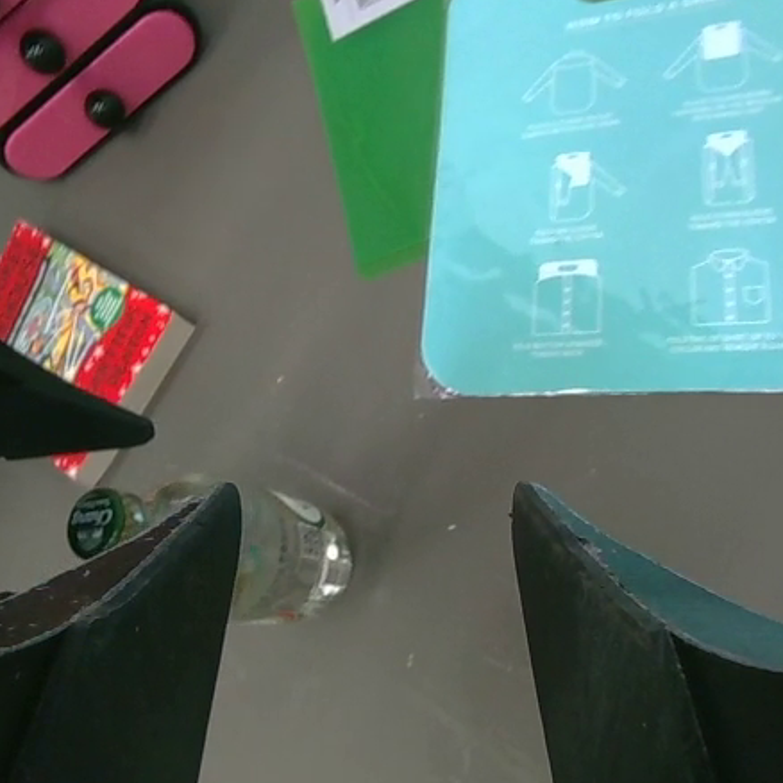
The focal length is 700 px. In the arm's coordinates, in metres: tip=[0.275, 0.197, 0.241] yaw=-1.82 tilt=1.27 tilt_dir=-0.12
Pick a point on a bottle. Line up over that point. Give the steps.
Bottle: at (295, 564)
Where the gripper would land: (549, 597)
Offset right in the image ≈ -0.106 m
Offset up in the image ≈ 0.012 m
Image right, in the arm's axes = (cos(yaw), sin(yaw)) = (cos(-1.82), sin(-1.82)) = (-0.247, -0.969)
Image up, in the arm's axes = (-sin(yaw), cos(yaw)) = (0.969, -0.247)
Move = offset right · image right + offset up · image up = -0.106 · (-0.247, -0.969) + 0.012 · (0.969, -0.247) = (0.038, 0.100) m
New position = tip + move = (0.275, 0.197) + (0.038, 0.100) = (0.313, 0.297) m
Distance to move = √(0.038² + 0.100²) = 0.107 m
Already lined up (within 0.02 m)? 0.107 ≥ 0.02, so no
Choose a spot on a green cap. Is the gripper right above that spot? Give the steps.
Green cap: at (97, 521)
Where the gripper would land: (549, 597)
Offset right in the image ≈ -0.135 m
Offset up in the image ≈ 0.015 m
Image right, in the arm's axes = (cos(yaw), sin(yaw)) = (cos(-1.82), sin(-1.82)) = (-0.247, -0.969)
Image up, in the arm's axes = (-sin(yaw), cos(yaw)) = (0.969, -0.247)
Move = offset right · image right + offset up · image up = -0.135 · (-0.247, -0.969) + 0.015 · (0.969, -0.247) = (0.048, 0.127) m
New position = tip + move = (0.275, 0.197) + (0.048, 0.127) = (0.323, 0.324) m
Distance to move = √(0.048² + 0.127²) = 0.136 m
Lined up (within 0.02 m)? 0.136 ≥ 0.02, so no
